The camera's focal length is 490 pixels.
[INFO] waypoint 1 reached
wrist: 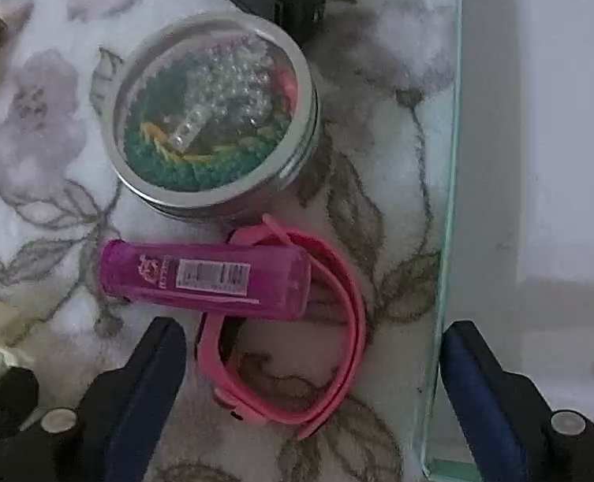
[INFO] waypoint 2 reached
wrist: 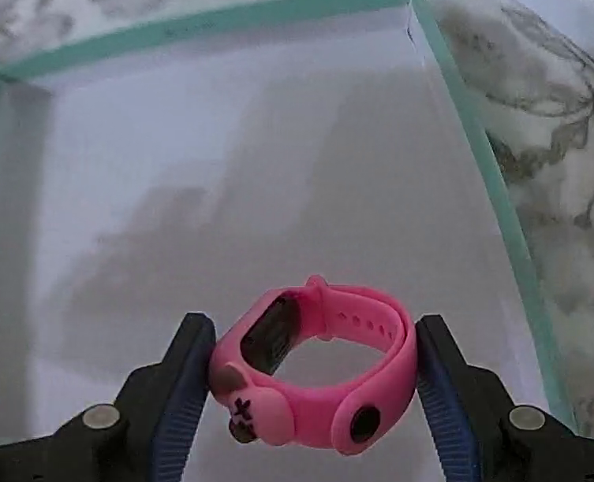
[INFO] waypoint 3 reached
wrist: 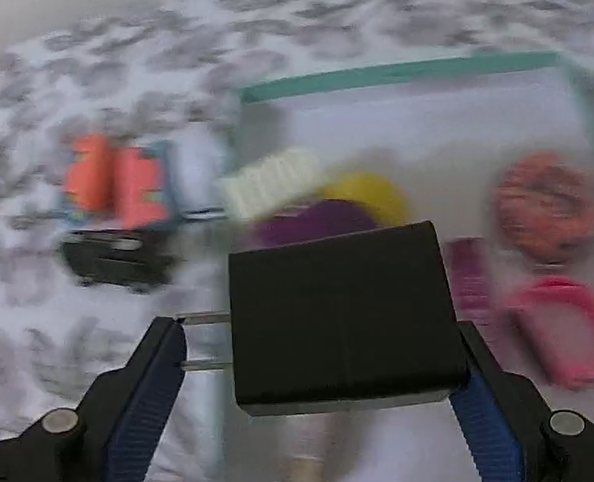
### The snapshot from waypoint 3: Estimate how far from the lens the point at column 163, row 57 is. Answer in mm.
405 millimetres

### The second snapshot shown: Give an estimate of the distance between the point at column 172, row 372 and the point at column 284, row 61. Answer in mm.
182 millimetres

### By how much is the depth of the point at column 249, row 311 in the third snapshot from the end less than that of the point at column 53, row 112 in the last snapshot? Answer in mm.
274 millimetres

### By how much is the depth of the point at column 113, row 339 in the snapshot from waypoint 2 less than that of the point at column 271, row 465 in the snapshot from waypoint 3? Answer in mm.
37 millimetres

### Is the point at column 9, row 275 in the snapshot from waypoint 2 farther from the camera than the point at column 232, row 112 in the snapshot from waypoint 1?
yes

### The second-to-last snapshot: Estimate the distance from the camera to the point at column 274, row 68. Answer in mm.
232 millimetres

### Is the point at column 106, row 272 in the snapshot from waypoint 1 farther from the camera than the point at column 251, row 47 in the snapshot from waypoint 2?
no

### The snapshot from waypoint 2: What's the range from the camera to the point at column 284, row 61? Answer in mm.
234 millimetres

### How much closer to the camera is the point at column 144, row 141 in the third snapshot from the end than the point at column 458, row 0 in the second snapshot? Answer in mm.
106 millimetres

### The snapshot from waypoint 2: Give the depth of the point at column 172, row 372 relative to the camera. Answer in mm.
97 millimetres

